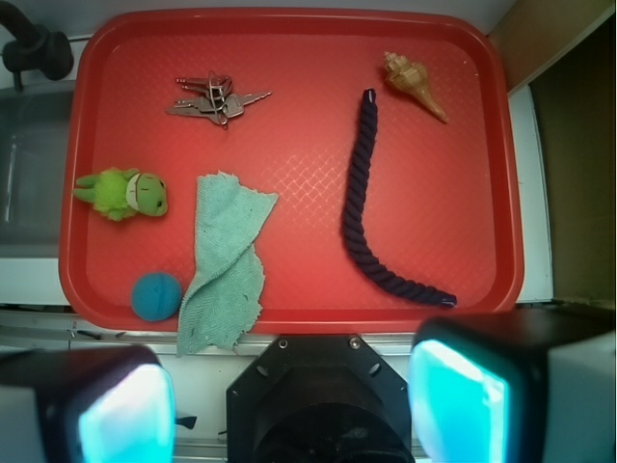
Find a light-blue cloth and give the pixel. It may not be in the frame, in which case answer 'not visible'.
<228, 261>
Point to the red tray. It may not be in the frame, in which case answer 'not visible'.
<308, 68>
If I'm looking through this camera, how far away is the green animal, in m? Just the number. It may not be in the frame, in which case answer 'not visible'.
0.252
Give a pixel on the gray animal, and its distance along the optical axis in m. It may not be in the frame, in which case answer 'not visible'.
not visible
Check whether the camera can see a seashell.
yep
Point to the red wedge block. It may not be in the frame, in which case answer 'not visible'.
not visible
